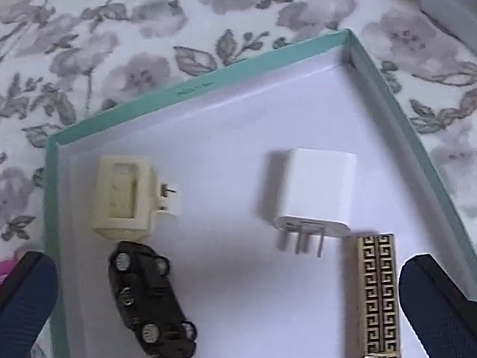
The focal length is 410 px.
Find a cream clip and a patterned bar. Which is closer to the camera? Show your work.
Cream clip: pixel (124, 199), depth ≈ 24.5 cm
Patterned bar: pixel (379, 309), depth ≈ 18.3 cm
Comparison: 18.3 < 24.5
Closer: patterned bar
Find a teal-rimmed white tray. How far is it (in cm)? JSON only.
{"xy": [406, 125], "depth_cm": 22.5}
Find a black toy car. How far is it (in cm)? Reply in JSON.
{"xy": [151, 303], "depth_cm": 20.4}
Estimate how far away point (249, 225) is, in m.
0.243
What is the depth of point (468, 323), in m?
0.068
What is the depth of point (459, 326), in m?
0.070
